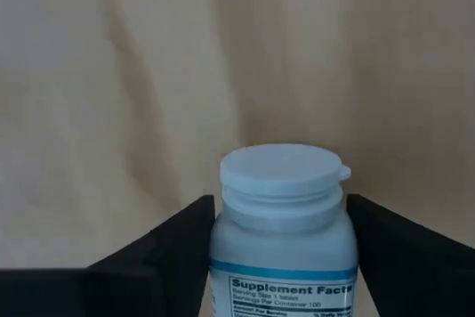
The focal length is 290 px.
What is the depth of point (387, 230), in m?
0.08
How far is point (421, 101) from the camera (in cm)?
9.8
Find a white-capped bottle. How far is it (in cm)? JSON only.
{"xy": [280, 230], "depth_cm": 8.0}
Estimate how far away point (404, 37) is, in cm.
9.5
